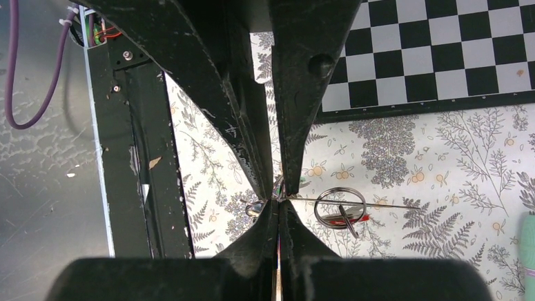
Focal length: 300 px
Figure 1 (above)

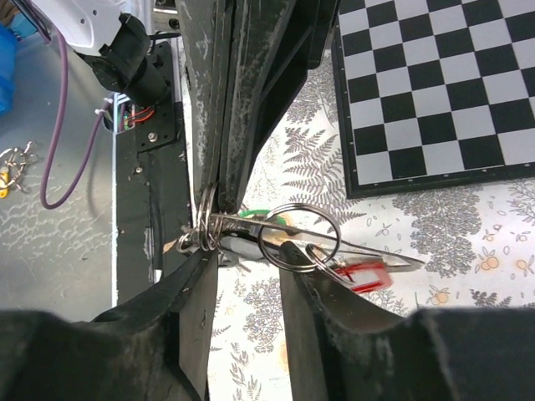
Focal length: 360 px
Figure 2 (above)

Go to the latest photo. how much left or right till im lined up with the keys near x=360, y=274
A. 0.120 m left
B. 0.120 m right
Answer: B.
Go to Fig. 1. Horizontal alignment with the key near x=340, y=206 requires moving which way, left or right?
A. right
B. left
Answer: A.
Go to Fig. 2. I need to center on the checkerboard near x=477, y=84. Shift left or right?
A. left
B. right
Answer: B.
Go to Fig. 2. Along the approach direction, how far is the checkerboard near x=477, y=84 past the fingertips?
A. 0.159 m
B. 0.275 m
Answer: B.
